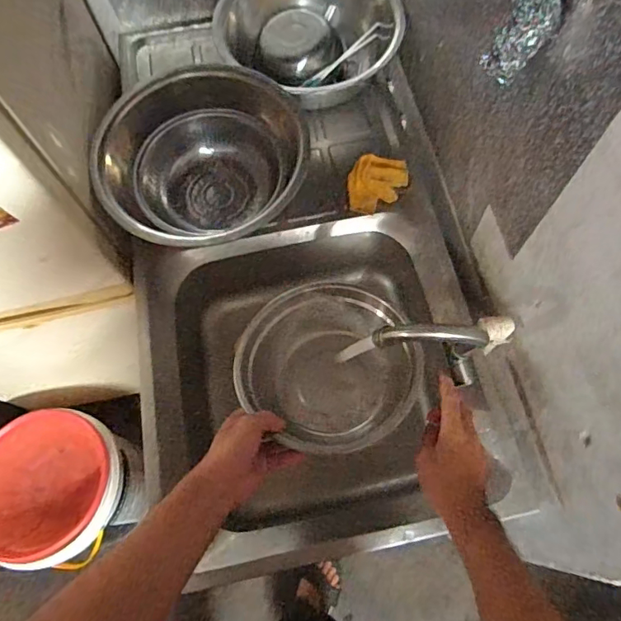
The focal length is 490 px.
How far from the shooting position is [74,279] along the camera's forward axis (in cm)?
82.5

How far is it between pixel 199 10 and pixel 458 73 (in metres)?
0.59

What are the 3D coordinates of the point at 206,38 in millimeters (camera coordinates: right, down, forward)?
(-215, -563, 998)

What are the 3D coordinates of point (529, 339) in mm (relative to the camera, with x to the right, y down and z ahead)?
(288, 37, 640)

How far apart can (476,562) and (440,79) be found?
27.07 inches

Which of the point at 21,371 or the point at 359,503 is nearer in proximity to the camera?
the point at 359,503

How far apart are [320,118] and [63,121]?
1.421ft

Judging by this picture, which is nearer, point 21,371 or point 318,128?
point 318,128

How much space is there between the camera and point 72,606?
385 millimetres

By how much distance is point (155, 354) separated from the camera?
0.76 meters

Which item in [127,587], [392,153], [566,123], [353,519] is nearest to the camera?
[127,587]

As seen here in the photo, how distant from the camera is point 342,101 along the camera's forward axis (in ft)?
2.96

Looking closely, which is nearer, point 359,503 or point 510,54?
point 510,54

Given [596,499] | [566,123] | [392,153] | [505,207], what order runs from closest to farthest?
[566,123], [596,499], [505,207], [392,153]

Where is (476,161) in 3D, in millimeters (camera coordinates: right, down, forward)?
(242, -218, 703)

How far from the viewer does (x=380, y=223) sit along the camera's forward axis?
821 millimetres

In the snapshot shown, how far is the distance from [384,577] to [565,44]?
1.32 metres

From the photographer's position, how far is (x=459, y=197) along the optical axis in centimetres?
78.6

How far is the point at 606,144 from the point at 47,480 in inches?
52.77

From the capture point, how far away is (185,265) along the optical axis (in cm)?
82.4

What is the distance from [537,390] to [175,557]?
47.7 cm

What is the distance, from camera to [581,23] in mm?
419

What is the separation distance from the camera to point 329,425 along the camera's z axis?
66.0 cm
